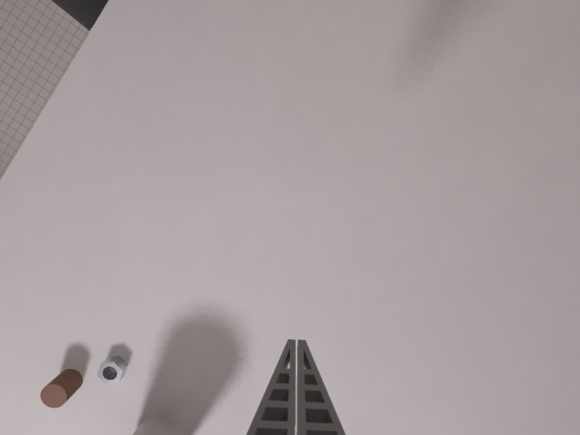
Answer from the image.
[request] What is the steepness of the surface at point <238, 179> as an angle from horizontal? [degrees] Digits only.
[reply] 0
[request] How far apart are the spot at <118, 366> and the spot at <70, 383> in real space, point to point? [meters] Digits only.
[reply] 0.041
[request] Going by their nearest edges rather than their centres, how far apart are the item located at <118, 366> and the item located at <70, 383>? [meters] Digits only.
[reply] 0.021
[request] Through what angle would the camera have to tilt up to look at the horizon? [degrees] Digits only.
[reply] 83
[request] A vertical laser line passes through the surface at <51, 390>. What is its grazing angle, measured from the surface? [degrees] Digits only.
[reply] 90
